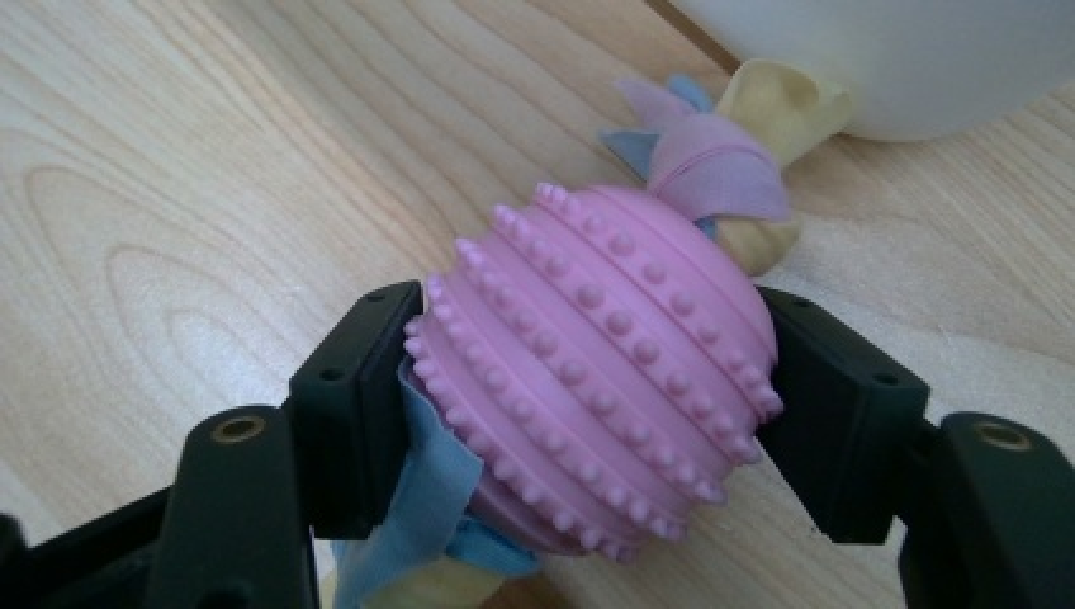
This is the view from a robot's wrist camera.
Judging by the image, how wide do you think the pink studded bone is?
1: 4.6 cm
2: 8.4 cm
3: 15.2 cm
4: 2.5 cm
Answer: 1
How far from the camera would you say the pink studded bone is?
1: 7.0 cm
2: 4.0 cm
Answer: 1
